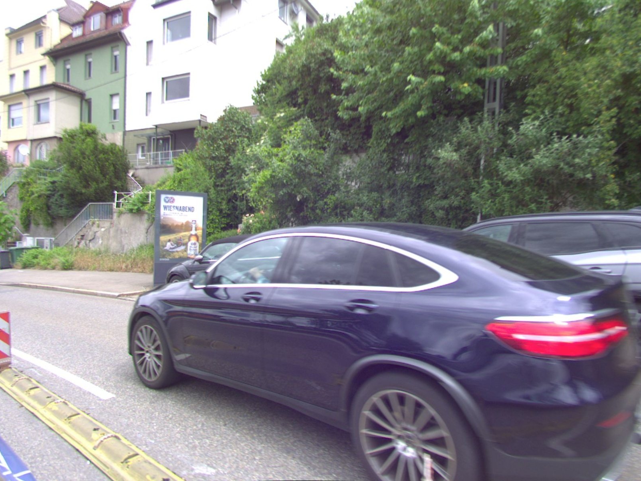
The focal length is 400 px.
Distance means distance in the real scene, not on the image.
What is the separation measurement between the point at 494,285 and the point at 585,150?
4.15m

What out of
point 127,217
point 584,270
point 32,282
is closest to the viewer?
point 584,270

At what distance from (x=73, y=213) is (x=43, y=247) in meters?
3.11

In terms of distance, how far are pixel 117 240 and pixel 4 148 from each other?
27.1 m

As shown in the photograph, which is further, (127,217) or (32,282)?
(127,217)

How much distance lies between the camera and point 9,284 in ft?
43.5

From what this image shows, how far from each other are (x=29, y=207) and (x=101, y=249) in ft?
21.8

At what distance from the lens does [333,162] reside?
1010cm

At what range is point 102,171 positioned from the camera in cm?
2124

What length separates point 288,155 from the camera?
950cm

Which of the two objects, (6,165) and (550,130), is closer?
(550,130)

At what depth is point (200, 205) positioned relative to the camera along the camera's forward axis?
11240 mm

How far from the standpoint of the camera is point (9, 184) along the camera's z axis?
2859 centimetres

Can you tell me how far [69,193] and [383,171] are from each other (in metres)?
18.6

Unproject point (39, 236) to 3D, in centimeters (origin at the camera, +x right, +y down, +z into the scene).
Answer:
(-1770, -24, 2451)

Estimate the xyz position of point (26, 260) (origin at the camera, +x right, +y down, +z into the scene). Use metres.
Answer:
(-14.63, 0.97, 19.41)

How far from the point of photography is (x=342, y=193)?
9490mm

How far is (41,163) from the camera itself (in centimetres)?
2737

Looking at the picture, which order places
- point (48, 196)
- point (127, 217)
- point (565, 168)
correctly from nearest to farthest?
1. point (565, 168)
2. point (127, 217)
3. point (48, 196)

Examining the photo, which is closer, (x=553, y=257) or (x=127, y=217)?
(x=553, y=257)

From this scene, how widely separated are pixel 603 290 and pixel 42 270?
21.9 meters

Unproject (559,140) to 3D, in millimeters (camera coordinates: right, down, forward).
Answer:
(4119, -1680, 7060)

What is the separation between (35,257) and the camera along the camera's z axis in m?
19.7
